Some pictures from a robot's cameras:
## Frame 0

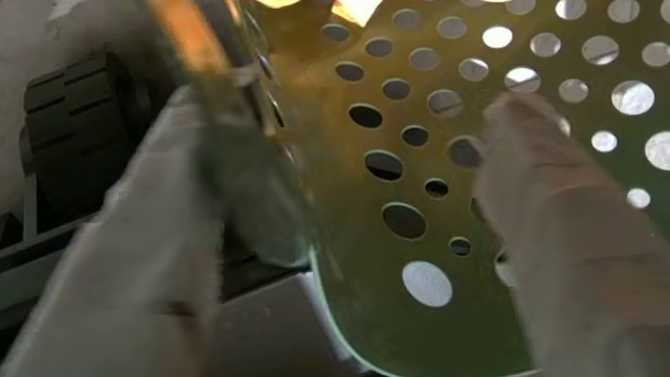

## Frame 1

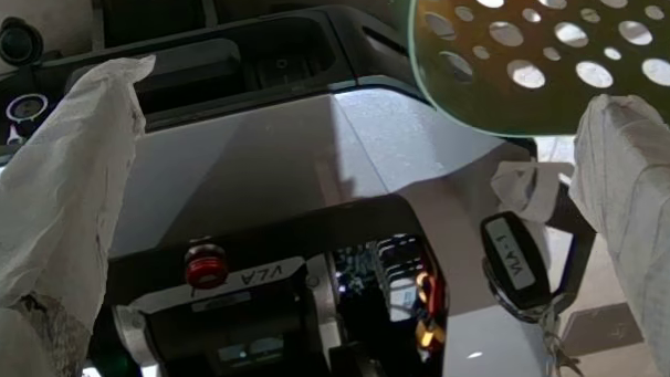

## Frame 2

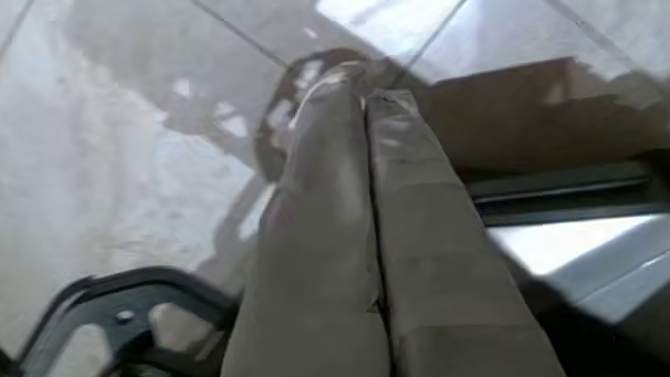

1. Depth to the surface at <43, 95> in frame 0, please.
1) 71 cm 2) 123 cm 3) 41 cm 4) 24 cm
3
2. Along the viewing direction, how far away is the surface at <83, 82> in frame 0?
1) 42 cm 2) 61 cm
1
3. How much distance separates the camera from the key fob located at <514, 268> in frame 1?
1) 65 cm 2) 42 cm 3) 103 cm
2
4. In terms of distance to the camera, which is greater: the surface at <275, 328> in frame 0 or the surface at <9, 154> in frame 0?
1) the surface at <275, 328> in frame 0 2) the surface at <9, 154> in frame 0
2
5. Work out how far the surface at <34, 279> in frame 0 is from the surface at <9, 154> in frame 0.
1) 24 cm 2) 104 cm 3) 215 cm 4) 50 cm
1
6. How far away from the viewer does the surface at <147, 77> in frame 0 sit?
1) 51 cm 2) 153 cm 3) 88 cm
1
